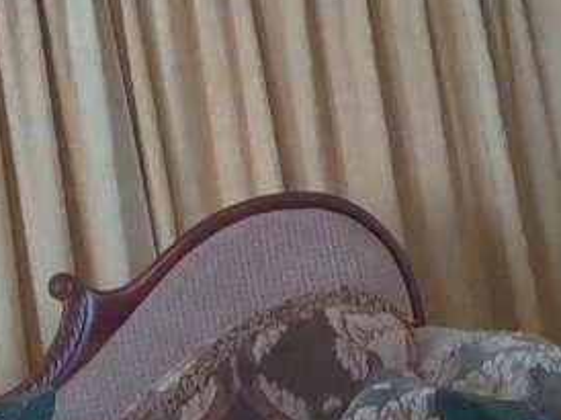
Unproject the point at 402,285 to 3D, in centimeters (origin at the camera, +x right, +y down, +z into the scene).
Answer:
(27.8, 17.5, 188.5)

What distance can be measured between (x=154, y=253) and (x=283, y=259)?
0.643 metres

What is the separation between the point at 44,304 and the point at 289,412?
3.286ft

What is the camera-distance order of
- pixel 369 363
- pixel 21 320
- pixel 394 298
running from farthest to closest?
1. pixel 21 320
2. pixel 394 298
3. pixel 369 363

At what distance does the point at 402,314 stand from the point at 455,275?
918 millimetres

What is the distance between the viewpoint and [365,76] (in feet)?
8.243

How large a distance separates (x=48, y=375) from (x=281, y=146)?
40.68 inches

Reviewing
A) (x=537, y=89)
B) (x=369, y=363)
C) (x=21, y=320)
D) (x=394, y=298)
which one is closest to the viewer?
(x=369, y=363)

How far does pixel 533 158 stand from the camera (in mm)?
2639

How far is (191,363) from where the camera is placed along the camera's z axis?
158.7 cm

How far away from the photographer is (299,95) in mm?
2478

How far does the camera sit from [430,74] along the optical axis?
8.402ft

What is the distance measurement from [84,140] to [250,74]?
0.540m

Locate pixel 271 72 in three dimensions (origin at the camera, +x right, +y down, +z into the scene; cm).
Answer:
(-3.1, -41.9, 246.1)

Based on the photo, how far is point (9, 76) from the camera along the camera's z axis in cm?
225.7

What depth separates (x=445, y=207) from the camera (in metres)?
2.550

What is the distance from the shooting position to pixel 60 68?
2281mm

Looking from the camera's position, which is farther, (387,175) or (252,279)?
(387,175)

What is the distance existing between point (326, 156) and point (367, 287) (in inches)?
29.93

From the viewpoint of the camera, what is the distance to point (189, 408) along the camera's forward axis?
1527 millimetres

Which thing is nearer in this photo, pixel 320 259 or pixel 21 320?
pixel 320 259

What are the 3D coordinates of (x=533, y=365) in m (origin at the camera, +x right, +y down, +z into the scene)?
(0.389, 0.241, 1.276)

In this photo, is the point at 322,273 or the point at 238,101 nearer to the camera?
the point at 322,273
